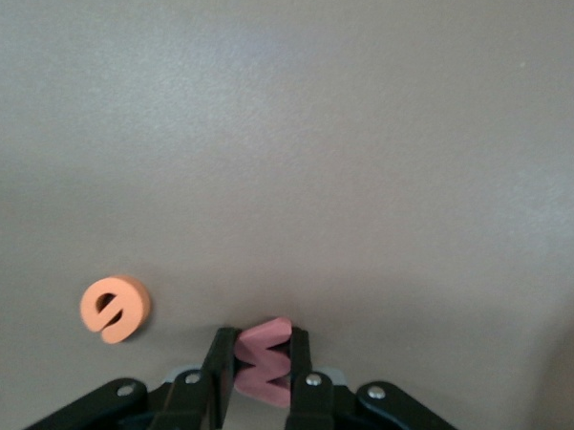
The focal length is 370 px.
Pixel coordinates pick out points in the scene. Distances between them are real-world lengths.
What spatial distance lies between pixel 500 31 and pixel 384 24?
5.0cm

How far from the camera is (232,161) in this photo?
15.7 cm

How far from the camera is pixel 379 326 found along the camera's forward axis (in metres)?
0.158

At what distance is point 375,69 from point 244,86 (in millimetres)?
56

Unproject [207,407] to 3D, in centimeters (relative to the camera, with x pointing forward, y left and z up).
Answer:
(10.7, 2.3, -5.6)

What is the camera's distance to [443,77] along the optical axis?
0.512 ft

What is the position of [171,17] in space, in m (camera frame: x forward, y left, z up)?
(0.155, 0.049, 0.083)

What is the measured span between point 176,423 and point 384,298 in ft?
0.320

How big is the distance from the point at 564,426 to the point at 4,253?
0.254m

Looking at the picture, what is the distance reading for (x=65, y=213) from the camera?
15.7 cm

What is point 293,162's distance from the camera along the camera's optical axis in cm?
15.7

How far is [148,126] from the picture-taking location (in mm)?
156

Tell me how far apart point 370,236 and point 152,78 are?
114 mm

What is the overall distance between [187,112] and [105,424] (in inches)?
4.55

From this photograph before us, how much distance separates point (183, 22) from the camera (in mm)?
156

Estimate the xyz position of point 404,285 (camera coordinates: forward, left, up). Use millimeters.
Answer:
(158, -50, -30)

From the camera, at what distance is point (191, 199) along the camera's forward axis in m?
0.157

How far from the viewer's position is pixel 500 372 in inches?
6.25
